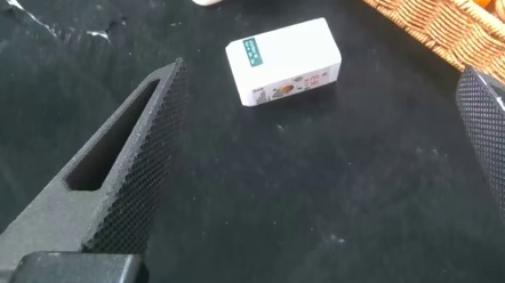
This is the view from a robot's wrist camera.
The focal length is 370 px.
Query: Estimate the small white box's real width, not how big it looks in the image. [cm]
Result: 5.2 cm
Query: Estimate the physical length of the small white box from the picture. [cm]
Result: 8.0 cm
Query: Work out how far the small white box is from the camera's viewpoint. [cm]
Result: 27.8 cm
